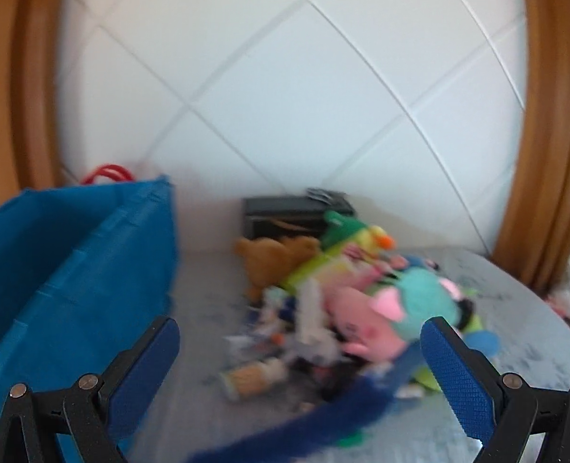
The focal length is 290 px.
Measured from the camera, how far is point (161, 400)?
0.410m

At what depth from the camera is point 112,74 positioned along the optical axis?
610 millimetres

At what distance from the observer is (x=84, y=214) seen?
530mm

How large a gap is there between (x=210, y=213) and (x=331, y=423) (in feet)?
2.059

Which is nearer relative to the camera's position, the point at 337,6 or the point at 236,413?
the point at 236,413

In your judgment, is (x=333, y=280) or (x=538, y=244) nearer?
(x=333, y=280)

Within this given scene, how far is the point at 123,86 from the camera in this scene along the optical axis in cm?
63.0

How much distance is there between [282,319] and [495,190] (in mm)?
876

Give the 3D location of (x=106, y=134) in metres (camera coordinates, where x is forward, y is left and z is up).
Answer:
(0.679, 0.504, 0.271)

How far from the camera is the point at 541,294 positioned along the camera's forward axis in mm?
848

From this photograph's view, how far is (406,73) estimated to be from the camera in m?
0.669

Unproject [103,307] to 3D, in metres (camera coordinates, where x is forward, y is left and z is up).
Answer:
(0.262, 0.195, -0.081)

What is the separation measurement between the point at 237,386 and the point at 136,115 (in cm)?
69.1

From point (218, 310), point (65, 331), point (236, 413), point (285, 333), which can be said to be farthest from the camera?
point (218, 310)

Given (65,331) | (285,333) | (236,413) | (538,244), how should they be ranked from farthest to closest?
1. (538,244)
2. (285,333)
3. (236,413)
4. (65,331)

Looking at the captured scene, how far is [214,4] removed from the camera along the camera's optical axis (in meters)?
0.563

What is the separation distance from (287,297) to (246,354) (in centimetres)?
13.4

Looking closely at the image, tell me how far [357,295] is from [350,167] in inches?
18.06

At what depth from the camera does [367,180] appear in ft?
2.624

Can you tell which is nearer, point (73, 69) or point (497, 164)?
point (73, 69)

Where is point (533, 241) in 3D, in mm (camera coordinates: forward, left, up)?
(773, -893, -37)

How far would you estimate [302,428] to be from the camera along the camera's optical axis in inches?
13.30

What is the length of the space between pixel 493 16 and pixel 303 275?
39.61 inches
